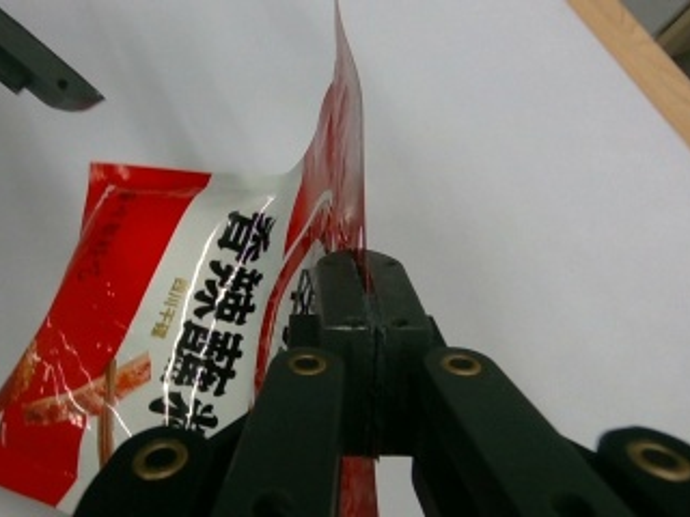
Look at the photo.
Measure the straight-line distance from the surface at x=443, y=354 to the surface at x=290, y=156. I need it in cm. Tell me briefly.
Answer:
Looks like 21.2cm.
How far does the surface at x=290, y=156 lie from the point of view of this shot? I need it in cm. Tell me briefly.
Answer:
Estimated at 27.0cm.
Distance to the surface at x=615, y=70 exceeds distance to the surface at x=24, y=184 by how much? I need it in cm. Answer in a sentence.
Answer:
Depth difference is 13.6cm.
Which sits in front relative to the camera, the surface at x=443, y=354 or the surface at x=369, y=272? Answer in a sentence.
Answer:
The nearer one is the surface at x=443, y=354.
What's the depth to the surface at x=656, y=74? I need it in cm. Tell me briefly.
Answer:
40.2cm, roughly.
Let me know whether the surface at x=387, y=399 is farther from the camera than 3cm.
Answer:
yes
